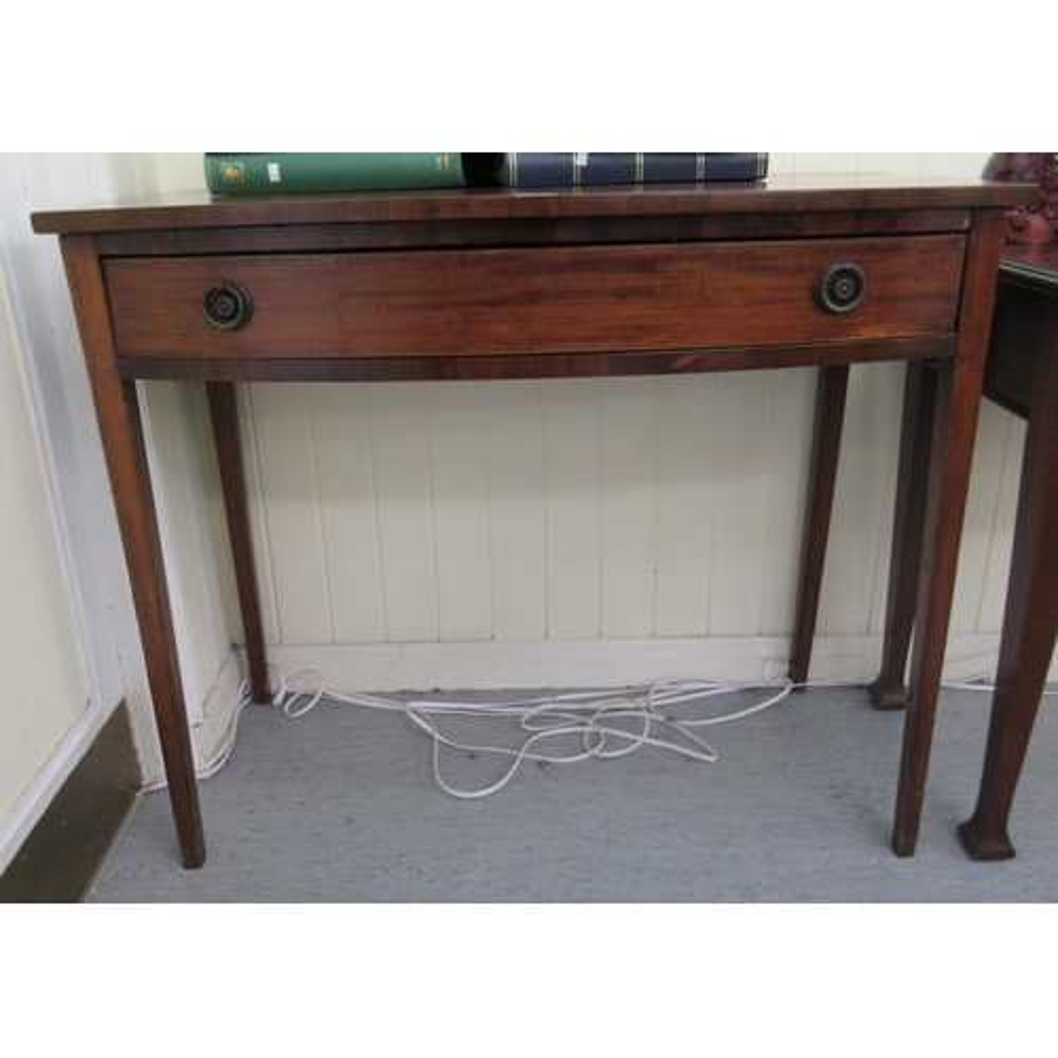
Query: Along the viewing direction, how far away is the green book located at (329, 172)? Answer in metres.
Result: 1.49 m
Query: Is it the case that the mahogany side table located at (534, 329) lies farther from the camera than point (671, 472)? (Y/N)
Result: N
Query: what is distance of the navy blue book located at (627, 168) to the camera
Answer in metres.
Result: 1.48 m
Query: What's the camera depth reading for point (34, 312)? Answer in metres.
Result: 1.58 m
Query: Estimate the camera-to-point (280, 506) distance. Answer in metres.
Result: 1.96 m
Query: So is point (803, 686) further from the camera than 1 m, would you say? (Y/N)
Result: Y
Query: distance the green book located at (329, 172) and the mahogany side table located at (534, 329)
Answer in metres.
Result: 0.31 m
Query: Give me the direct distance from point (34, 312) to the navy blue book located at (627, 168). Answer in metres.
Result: 0.68 m
